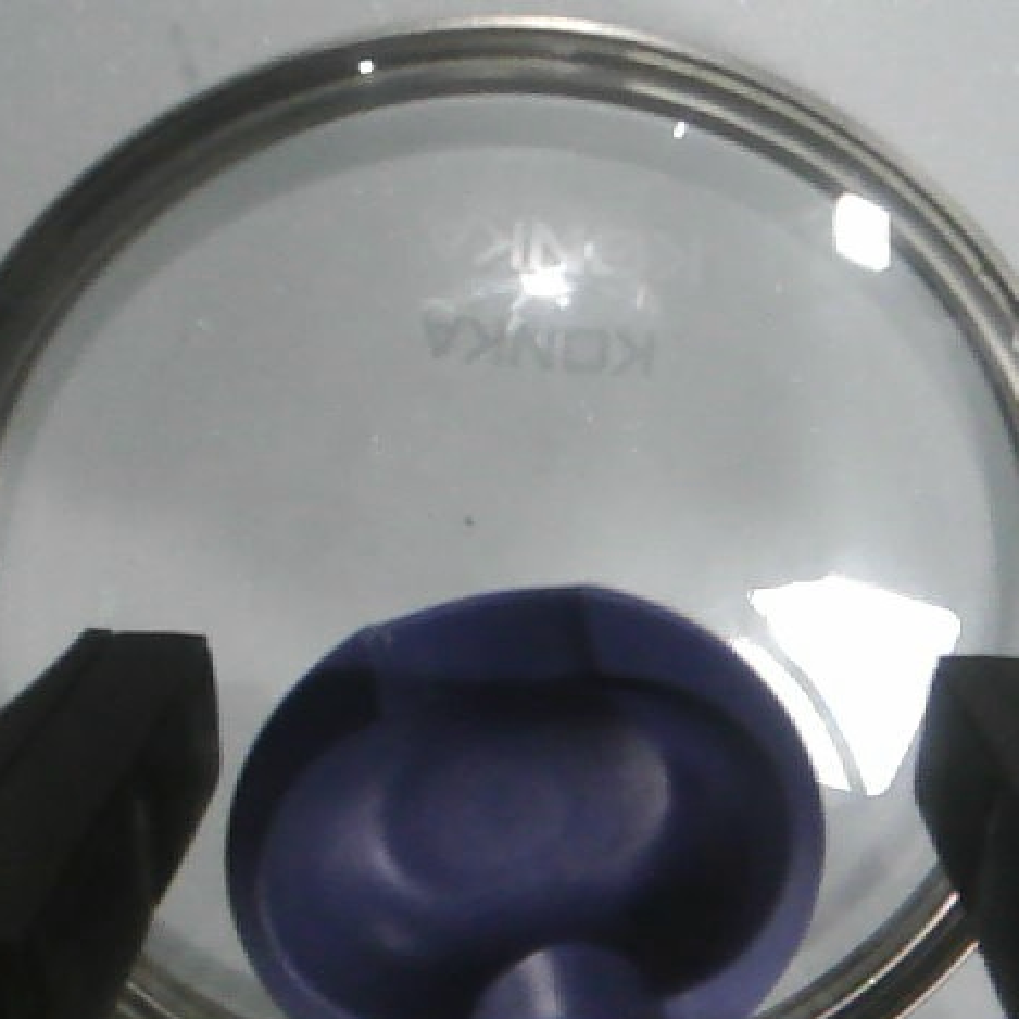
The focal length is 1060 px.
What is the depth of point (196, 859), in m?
0.17
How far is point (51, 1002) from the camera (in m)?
0.07
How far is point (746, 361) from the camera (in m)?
0.16
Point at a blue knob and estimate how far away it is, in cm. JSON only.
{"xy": [526, 835], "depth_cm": 11.7}
